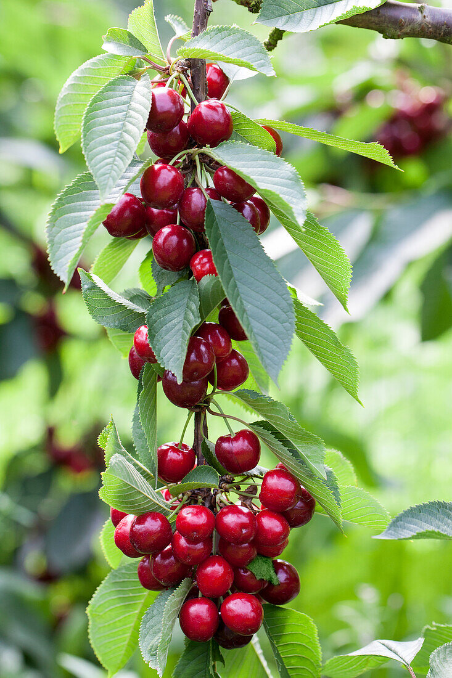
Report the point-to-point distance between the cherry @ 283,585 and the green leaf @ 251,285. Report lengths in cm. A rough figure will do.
Approximately 17 centimeters.
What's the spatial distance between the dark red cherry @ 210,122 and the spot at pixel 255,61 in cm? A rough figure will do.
Approximately 4 centimeters.
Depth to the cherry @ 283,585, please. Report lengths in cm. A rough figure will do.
Approximately 53 centimeters.
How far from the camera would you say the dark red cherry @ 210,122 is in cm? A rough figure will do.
Approximately 50 centimeters.
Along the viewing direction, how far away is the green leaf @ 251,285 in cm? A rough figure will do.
Approximately 48 centimeters.
